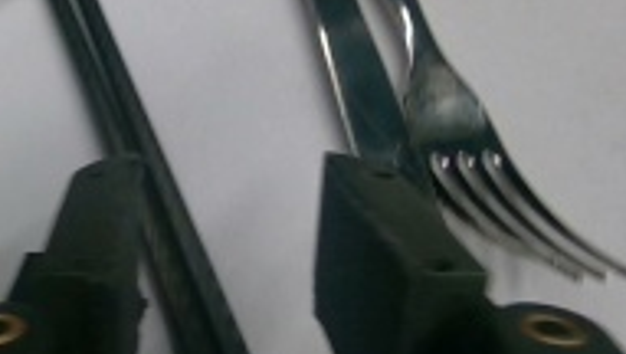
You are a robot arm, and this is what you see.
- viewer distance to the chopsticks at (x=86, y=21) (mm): 163
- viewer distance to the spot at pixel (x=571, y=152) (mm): 185
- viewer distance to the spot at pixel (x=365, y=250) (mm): 87
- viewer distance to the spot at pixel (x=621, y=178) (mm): 185
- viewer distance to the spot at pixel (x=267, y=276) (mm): 143
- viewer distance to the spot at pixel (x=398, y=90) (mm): 177
